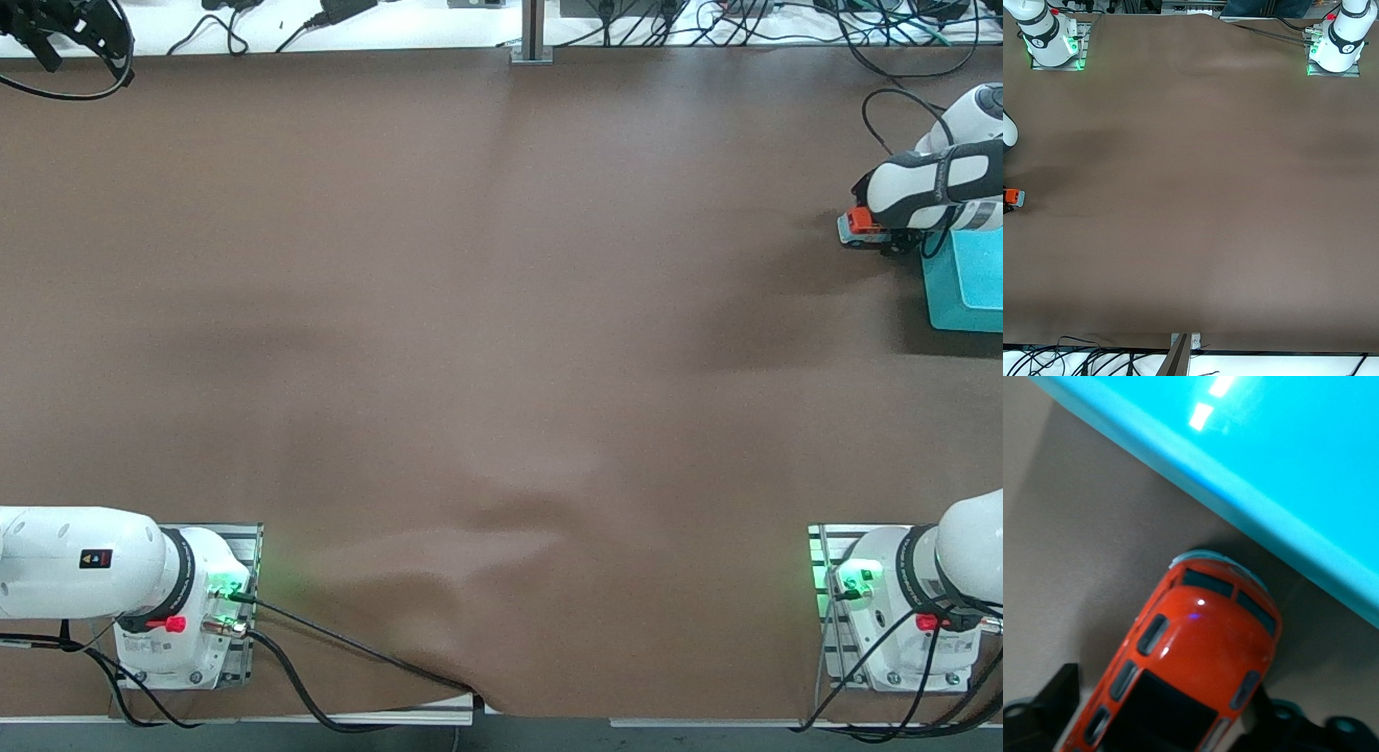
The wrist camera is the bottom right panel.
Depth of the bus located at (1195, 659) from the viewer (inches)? 3.6 inches
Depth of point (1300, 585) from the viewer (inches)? 5.6 inches
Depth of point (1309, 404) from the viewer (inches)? 5.4 inches
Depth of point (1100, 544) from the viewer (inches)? 5.6 inches
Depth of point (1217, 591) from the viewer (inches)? 3.9 inches
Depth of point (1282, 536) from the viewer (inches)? 2.3 inches
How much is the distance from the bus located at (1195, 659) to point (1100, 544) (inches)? 3.0 inches
